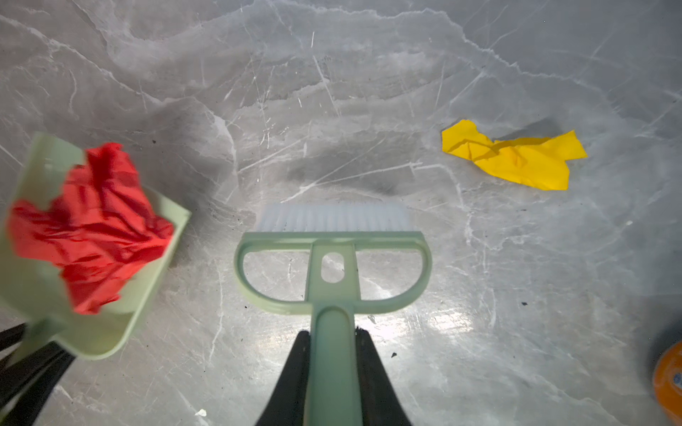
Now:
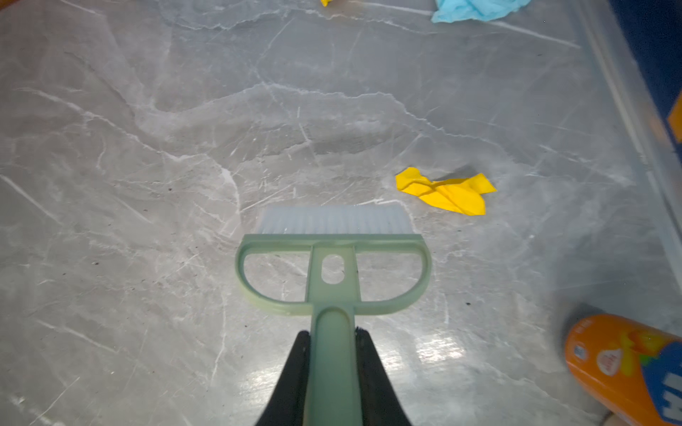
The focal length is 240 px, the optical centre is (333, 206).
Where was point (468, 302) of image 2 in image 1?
[524, 302]
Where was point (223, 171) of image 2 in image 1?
[216, 120]
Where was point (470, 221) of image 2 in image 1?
[541, 197]
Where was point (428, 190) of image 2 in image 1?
[487, 152]
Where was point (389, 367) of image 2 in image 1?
[411, 368]
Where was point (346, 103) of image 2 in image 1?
[379, 27]
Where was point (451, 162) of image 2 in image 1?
[523, 115]
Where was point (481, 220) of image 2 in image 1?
[558, 198]
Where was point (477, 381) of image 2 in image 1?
[525, 395]
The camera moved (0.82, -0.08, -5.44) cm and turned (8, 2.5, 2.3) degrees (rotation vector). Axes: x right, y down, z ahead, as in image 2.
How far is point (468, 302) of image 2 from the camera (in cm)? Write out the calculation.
In image 1: (524, 302)
Lens distortion: small
With the camera's turn undone = (524, 302) rotated by (-8, -2.5, -2.3) degrees = (524, 331)
Shift in x = 524 - 468 = 56 px
Pixels from centre = 524 - 333 = 191 px
Depth = (focal length * move right - pixels from centre * move ahead) / shift = (240 * 0.82 - 191 * (-5.44)) / 56 = (196.8 - (-1039.04)) / 56 = 1235.84 / 56 = 22.1 cm
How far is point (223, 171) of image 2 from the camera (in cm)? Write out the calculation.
In image 1: (216, 120)
Lens distortion: small
With the camera's turn undone = (216, 120) rotated by (-8, -2.5, -2.3) degrees = (205, 160)
Shift in x = 205 - 223 = -18 px
Pixels from centre = 205 - 333 = -128 px
Depth = (focal length * move right - pixels from centre * move ahead) / shift = (240 * 0.82 - (-128) * (-5.44)) / (-18) = (196.8 - 696.32) / (-18) = -499.52 / (-18) = 27.8 cm
